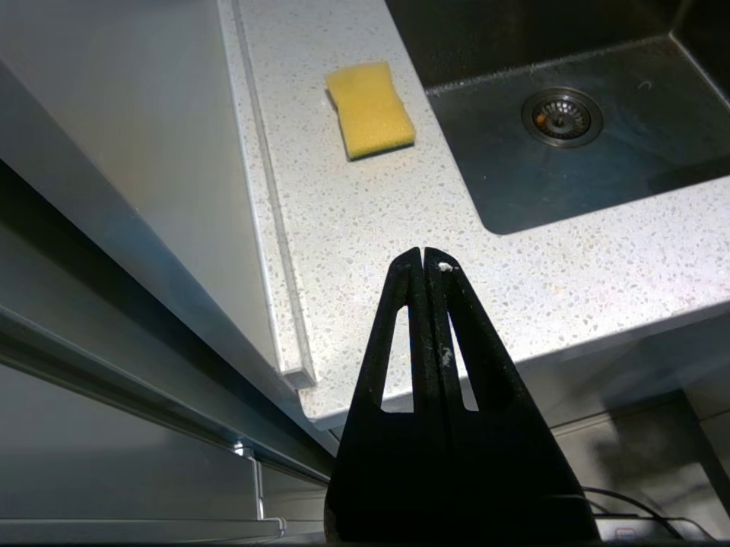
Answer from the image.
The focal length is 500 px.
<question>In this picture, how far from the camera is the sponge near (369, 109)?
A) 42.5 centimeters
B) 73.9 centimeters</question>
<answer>A</answer>
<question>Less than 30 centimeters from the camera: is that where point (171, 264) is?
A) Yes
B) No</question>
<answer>A</answer>
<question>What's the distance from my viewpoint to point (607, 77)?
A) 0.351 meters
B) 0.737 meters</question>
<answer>B</answer>
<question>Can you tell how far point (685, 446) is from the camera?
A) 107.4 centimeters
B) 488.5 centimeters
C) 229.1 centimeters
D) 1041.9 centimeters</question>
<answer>A</answer>
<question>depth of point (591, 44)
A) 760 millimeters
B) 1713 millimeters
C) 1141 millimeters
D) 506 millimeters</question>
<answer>A</answer>
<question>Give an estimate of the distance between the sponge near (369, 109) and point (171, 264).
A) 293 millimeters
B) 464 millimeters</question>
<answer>A</answer>
